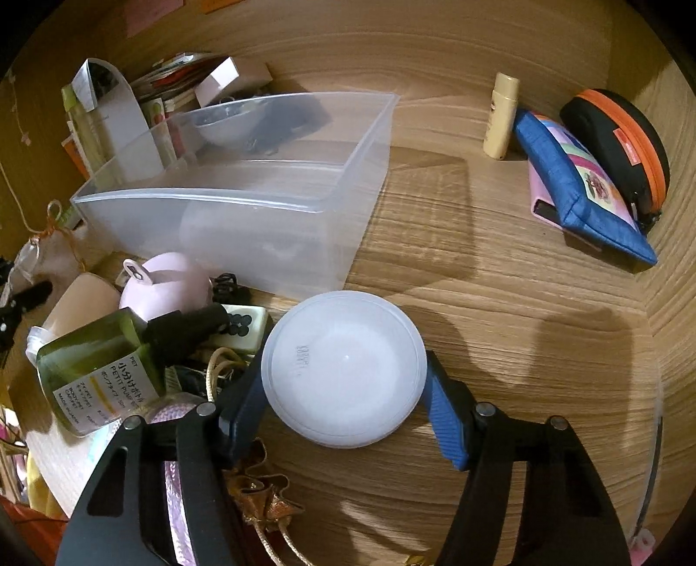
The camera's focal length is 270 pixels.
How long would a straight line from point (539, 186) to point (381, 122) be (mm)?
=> 155 mm
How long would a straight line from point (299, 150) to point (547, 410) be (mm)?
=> 286 mm
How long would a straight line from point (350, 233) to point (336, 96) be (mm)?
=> 137 mm
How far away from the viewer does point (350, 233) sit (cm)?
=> 13.5 cm
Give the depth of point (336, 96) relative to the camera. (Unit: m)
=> 0.179 m
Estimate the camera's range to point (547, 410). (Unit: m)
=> 0.100 m
